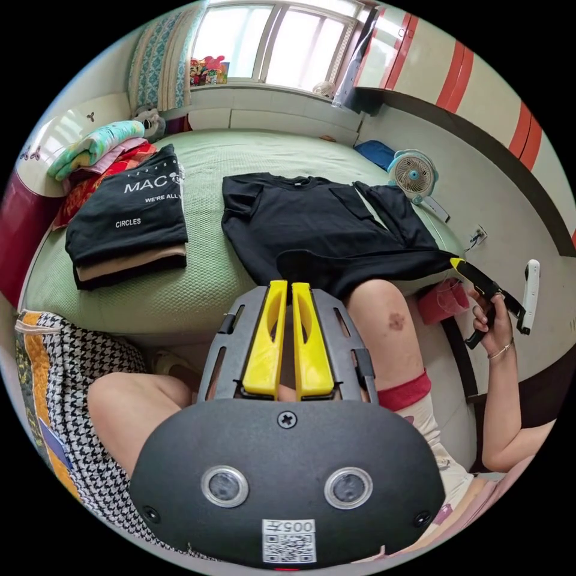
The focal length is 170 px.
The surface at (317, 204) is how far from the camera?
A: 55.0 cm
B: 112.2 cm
A
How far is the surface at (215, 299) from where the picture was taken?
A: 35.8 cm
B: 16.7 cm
A
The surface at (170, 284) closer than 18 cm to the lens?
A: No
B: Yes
A
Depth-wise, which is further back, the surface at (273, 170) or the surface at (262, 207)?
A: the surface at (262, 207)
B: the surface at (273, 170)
B
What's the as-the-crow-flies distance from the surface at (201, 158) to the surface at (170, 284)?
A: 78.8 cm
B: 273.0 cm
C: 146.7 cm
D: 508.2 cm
A
